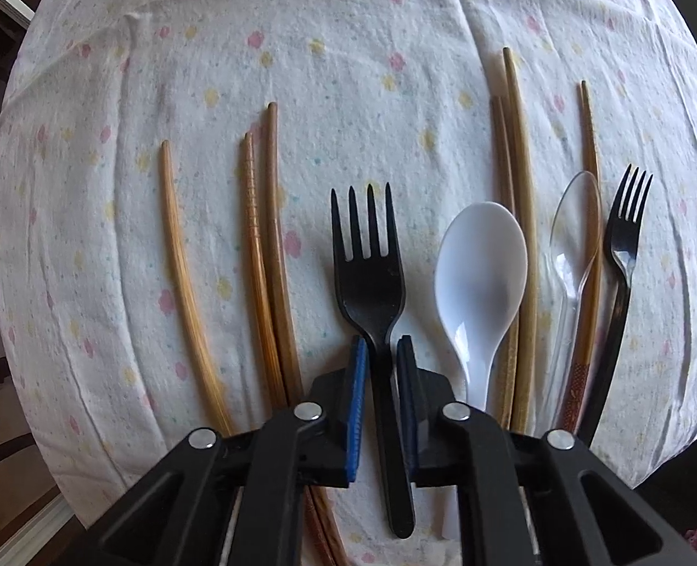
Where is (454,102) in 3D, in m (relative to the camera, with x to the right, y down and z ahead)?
(0.045, -0.078, 0.126)

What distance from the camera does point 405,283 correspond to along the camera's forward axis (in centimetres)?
13.1

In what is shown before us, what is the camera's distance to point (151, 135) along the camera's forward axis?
12.6 centimetres

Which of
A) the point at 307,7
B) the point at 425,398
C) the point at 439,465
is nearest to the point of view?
the point at 439,465

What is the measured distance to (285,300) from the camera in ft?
0.422

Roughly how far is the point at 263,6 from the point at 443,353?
186 mm

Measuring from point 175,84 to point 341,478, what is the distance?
0.551 feet

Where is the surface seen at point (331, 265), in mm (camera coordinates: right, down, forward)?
(-7, -7, 131)

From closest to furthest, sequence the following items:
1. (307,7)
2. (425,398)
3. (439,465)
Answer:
(439,465), (425,398), (307,7)

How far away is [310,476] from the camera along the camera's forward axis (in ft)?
0.228

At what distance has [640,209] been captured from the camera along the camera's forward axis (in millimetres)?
126

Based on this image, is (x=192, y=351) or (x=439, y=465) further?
(x=192, y=351)

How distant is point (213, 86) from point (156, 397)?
14.3 centimetres

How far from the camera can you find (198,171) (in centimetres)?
12.8

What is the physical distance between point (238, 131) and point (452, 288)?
0.108 meters

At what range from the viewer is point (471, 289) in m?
0.124

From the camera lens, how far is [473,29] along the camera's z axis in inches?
4.81

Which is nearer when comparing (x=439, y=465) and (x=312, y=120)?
(x=439, y=465)

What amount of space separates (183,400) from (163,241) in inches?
2.77

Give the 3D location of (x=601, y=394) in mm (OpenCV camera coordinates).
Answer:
(131, 62, 134)

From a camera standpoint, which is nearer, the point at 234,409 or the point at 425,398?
the point at 425,398

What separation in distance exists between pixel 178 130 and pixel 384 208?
99mm

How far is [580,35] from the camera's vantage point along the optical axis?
12.2cm
